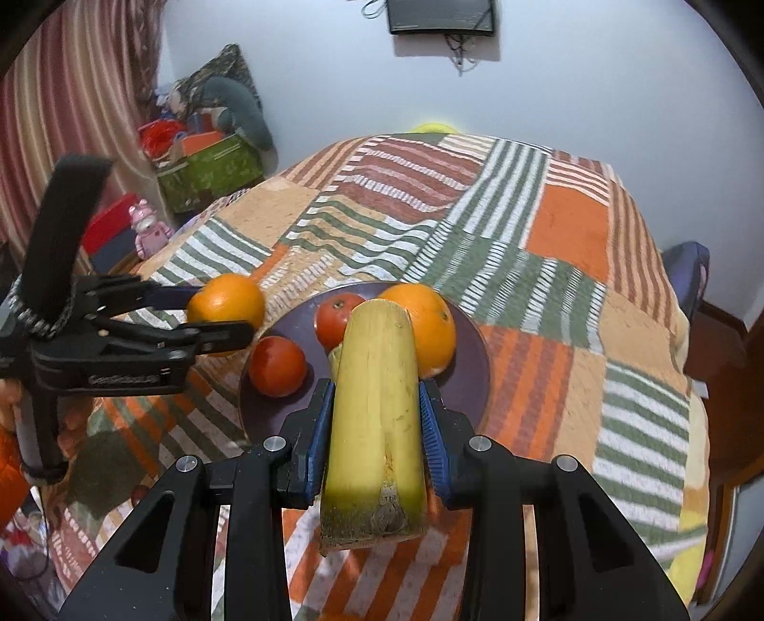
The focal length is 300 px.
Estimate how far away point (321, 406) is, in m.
0.095
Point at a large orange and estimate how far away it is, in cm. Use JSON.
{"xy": [428, 311], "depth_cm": 19.2}
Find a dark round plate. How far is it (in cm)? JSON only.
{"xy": [465, 382], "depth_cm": 19.9}
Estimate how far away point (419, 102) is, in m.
0.969
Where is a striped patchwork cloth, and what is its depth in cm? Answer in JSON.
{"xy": [531, 238], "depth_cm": 31.5}
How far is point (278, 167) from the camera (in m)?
1.466
